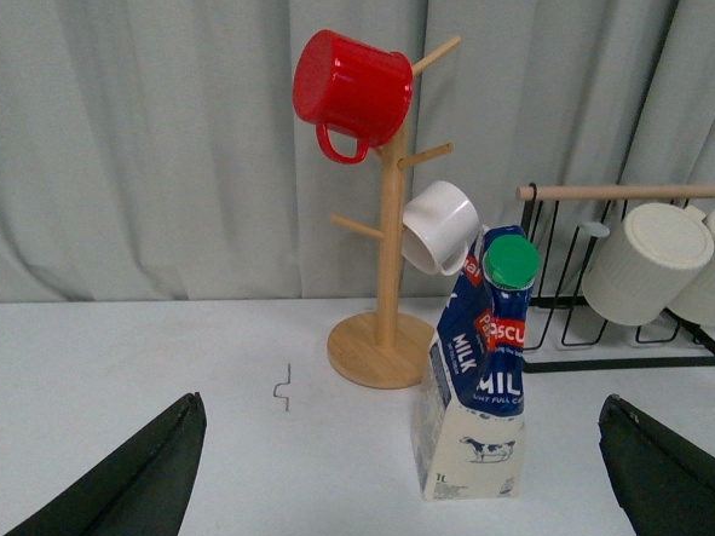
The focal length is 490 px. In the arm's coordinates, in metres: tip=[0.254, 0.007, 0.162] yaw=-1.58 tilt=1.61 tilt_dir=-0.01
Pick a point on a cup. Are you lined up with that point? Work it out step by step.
Cup: at (351, 84)
Going straight down, the gripper lands: below the image
Error right in the image ≈ -0.009 m
Error up in the image ≈ 0.281 m
Image right, in the arm's axes = (cos(yaw), sin(yaw)) = (cos(-1.58), sin(-1.58)) = (-0.009, -1.000)
Image up, in the arm's axes = (-sin(yaw), cos(yaw)) = (1.000, -0.009)
Move = error right × image right + error up × image up = -0.009 × (-0.009, -1.000) + 0.281 × (1.000, -0.009) = (0.281, 0.006) m
Target = tip + move = (0.254, 0.007) + (0.281, 0.006) = (0.535, 0.013) m
Distance to move = √(0.281² + 0.006²) = 0.281 m
Lined up (within 0.02 m)? 0.281 ≥ 0.02, so no
